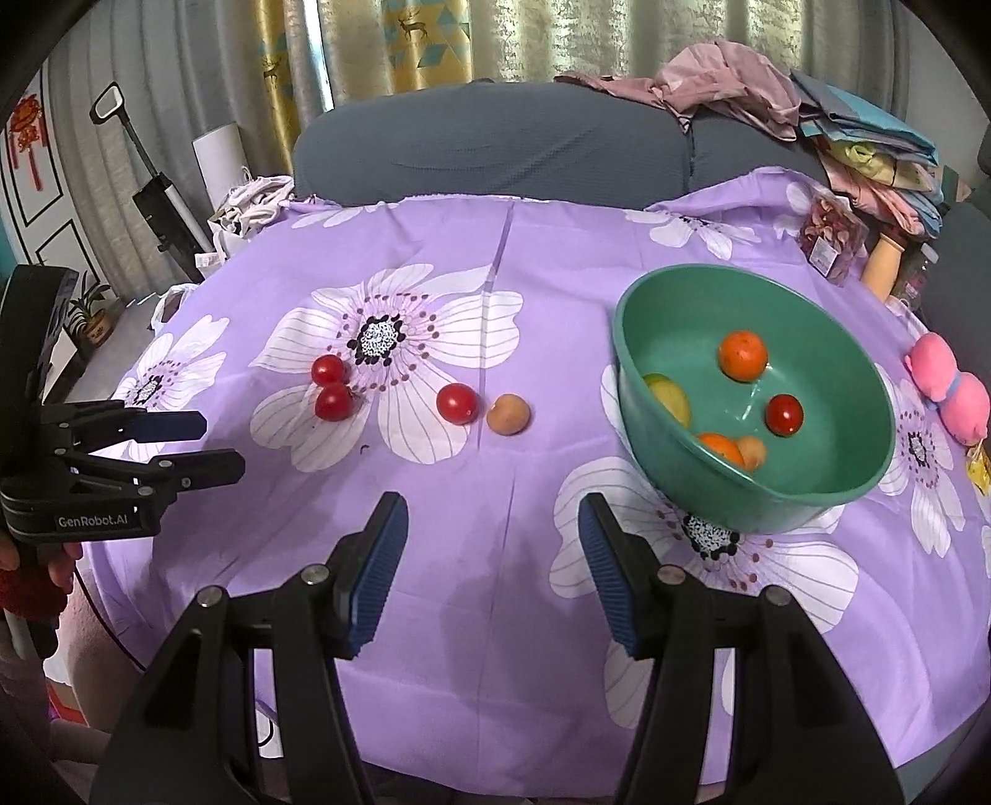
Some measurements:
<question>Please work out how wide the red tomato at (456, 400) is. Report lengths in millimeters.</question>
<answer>28 millimeters</answer>
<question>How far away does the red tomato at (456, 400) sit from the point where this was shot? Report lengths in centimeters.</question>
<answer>24.8 centimeters</answer>
